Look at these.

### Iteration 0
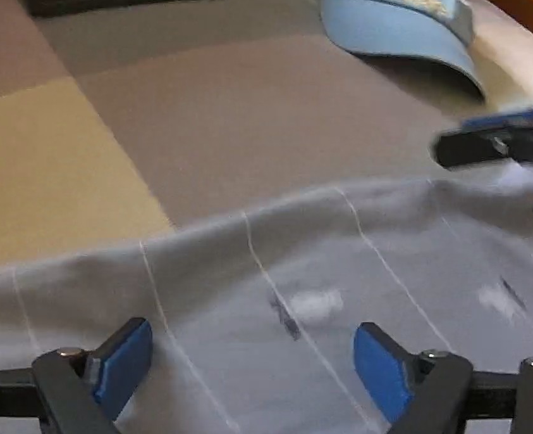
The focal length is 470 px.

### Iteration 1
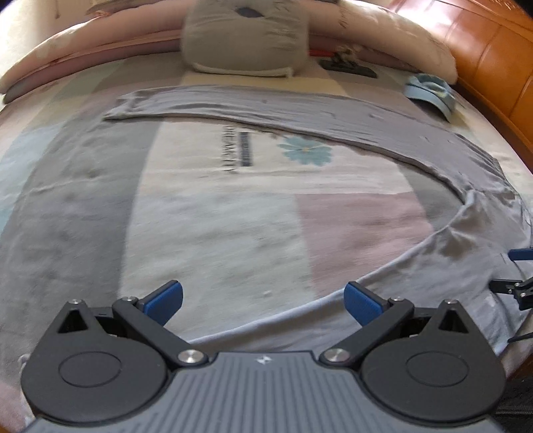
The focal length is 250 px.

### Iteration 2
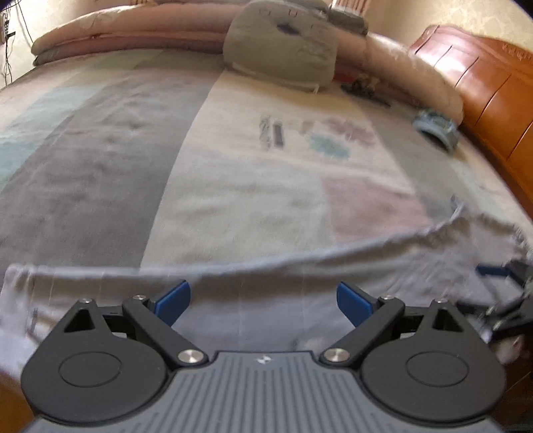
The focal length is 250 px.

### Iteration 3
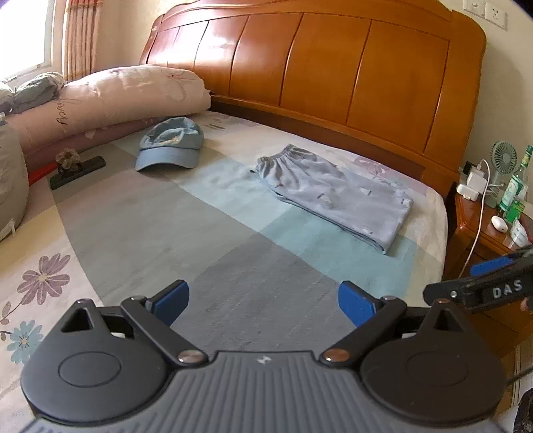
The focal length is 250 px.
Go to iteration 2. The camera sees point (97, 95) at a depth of 35 centimeters.
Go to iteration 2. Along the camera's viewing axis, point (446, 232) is 28 centimeters out.
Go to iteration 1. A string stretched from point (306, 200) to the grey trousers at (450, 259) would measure 19 centimeters.
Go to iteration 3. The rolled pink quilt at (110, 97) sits 58 centimeters from the camera.
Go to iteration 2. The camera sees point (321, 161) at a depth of 33 centimeters.
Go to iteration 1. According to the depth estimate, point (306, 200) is 27 centimeters from the camera.
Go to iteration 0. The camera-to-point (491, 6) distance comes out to 66 centimeters.
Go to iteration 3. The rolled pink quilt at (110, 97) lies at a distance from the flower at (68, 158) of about 27 centimeters.
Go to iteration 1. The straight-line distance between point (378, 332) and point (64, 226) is 30 centimeters.
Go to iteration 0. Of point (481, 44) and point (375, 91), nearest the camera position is point (375, 91).
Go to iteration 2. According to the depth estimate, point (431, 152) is 49 centimeters from the camera.
